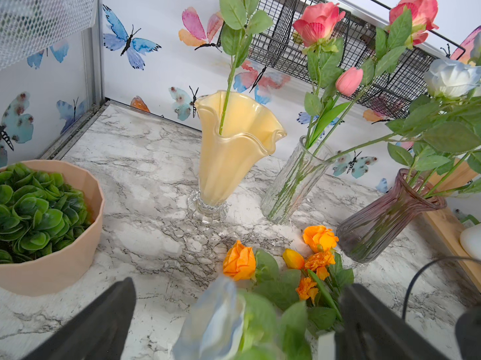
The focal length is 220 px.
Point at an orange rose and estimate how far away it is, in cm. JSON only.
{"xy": [239, 264], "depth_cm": 36.7}
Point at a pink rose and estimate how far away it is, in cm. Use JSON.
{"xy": [314, 26], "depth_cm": 37.1}
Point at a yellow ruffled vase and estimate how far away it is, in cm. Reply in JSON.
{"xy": [232, 150], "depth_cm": 31.7}
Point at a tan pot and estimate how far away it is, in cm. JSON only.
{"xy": [40, 276], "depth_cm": 24.3}
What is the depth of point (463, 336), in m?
0.150
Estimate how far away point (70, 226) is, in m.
0.272
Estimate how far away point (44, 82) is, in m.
0.439
